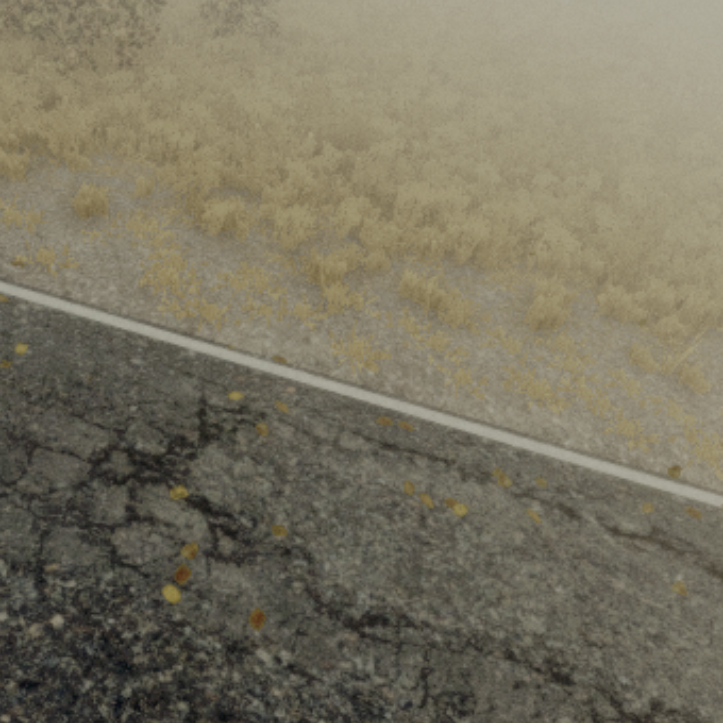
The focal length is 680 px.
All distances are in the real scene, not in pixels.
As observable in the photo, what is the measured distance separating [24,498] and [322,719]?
8.96 feet

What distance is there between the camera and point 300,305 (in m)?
7.90

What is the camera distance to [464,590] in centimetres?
568

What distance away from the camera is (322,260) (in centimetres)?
824

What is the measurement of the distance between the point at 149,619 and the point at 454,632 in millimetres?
2266

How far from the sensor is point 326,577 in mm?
5388

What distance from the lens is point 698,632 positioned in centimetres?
606

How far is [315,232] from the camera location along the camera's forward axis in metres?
8.77

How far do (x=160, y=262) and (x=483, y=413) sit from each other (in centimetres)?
412

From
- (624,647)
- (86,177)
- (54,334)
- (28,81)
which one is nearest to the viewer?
(624,647)

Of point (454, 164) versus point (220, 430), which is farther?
point (454, 164)

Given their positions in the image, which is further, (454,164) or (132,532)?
(454,164)

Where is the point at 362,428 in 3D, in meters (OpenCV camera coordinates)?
(-0.03, 0.64, 6.70)

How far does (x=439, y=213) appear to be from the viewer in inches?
399

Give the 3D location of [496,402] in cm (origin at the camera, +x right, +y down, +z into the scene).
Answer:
(140, 43, 772)

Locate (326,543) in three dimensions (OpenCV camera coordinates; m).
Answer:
(-0.32, 1.46, 5.61)

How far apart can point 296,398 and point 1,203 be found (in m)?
4.66

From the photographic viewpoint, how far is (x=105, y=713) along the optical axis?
13.9 feet

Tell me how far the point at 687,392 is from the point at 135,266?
22.1ft

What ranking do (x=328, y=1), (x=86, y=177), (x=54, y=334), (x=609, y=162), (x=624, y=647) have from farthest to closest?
(x=328, y=1) > (x=609, y=162) > (x=86, y=177) > (x=54, y=334) > (x=624, y=647)

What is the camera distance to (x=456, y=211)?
31.4 feet

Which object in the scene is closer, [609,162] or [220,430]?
[220,430]

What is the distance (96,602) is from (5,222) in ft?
17.2
